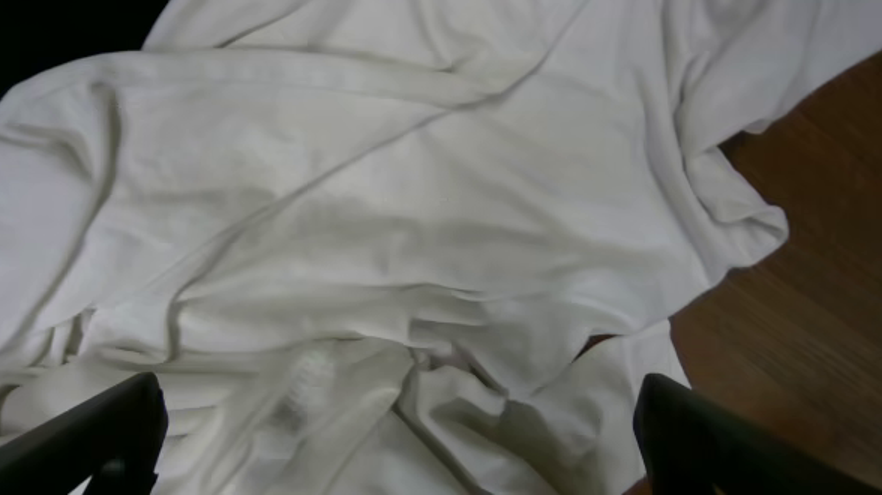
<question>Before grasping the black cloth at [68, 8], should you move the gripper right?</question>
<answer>No.</answer>
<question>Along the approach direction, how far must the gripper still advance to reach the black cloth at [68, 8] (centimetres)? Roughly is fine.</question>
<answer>11 centimetres.</answer>
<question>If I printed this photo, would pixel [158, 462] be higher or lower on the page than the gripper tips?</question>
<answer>Lower.</answer>
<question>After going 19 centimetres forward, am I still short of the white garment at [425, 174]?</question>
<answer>No.</answer>
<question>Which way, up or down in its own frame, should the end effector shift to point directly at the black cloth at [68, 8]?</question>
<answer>Up.</answer>
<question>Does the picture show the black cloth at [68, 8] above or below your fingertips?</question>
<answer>Above.</answer>
